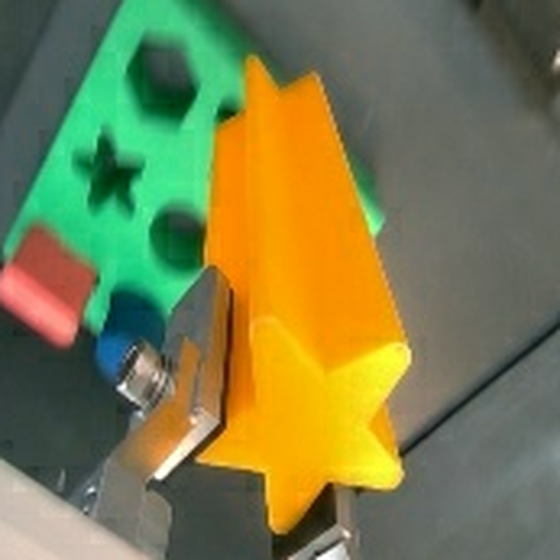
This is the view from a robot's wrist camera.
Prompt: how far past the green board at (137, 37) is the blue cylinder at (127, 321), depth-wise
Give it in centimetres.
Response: Depth difference is 6.8 cm.

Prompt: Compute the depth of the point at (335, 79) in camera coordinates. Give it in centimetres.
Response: 40.7 cm from the camera.

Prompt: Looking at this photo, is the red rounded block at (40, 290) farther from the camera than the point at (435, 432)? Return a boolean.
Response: False

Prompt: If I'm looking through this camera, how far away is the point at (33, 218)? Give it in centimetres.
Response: 41.1 cm or so.

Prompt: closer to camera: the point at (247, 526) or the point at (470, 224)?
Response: Going with the point at (470, 224).

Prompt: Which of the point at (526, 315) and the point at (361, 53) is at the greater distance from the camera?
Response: The point at (526, 315), by depth.

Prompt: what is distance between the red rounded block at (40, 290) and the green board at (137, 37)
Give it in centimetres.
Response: Roughly 16.1 cm in a straight line.

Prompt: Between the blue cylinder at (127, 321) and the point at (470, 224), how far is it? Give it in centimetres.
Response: Around 31.2 cm, point to point.

